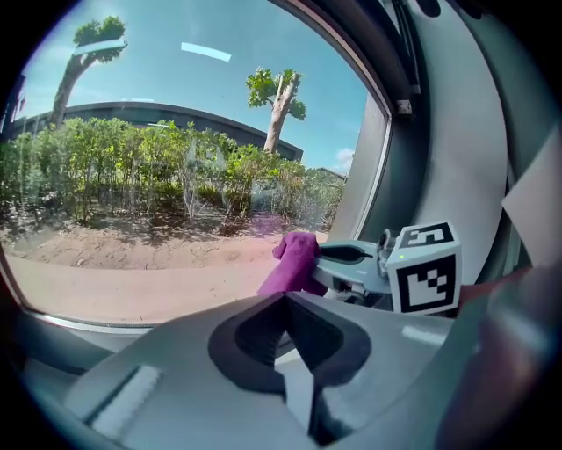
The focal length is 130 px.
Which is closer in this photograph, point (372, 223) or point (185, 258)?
point (372, 223)

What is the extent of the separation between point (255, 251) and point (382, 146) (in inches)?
31.50

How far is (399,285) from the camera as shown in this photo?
0.283 ft

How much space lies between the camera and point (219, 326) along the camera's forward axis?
0.06m

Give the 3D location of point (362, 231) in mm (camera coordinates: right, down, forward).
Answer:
(233, 14, 355)

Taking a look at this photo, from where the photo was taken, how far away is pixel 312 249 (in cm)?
16.9

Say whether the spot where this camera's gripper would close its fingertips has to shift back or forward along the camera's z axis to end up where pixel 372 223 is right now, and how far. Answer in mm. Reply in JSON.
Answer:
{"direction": "forward", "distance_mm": 225}

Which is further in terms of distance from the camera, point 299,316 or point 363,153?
point 363,153

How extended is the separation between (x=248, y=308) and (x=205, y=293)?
371mm

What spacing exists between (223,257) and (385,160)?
80.7cm

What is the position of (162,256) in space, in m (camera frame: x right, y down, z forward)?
(-0.610, 0.148, 0.524)

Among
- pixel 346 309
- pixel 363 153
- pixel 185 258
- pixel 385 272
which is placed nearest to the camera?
pixel 346 309

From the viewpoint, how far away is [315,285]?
191 mm

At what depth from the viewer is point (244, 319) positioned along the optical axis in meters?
0.07

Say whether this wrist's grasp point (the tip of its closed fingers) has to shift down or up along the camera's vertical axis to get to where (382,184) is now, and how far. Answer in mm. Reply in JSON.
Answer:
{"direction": "up", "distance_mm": 172}

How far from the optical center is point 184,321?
0.05 meters

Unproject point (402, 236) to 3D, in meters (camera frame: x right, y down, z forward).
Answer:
(0.133, 0.011, 0.118)

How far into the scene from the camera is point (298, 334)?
8.7 centimetres

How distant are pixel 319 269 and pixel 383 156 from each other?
37.5 cm

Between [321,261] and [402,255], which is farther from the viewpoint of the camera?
[321,261]

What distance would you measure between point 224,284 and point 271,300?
38.6 cm

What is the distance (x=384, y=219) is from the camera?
0.31 meters

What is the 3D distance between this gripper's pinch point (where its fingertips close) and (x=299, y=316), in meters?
0.03

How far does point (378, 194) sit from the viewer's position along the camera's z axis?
0.32 metres

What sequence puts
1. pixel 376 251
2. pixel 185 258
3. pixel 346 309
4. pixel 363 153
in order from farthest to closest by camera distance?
pixel 185 258
pixel 363 153
pixel 376 251
pixel 346 309

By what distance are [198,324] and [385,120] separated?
562mm

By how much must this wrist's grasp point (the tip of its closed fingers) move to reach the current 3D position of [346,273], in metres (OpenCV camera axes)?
(0.067, 0.002, 0.034)
